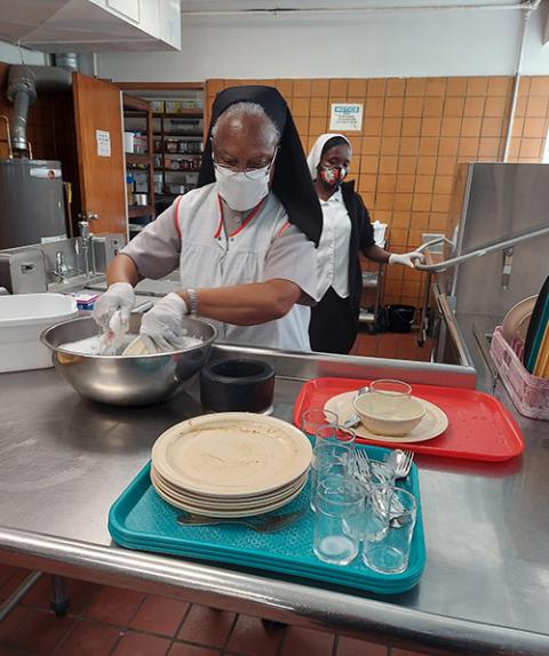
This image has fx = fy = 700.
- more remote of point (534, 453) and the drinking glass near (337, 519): point (534, 453)
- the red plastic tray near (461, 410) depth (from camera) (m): 1.423
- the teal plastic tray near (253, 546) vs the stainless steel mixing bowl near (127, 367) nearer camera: teal plastic tray
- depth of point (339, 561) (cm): 94.9
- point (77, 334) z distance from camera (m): 1.556
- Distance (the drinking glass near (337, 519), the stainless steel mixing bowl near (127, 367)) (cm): 51.0
